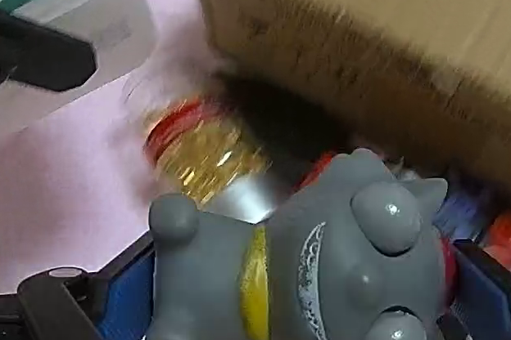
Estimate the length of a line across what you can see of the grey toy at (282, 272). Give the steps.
Physical size ~ 5.8 cm
Edges: (155, 272), (445, 272)
Size in pixels = 445 - 155 = 290 px
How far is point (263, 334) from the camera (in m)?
0.115
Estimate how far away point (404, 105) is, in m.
0.251
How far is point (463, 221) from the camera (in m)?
0.243
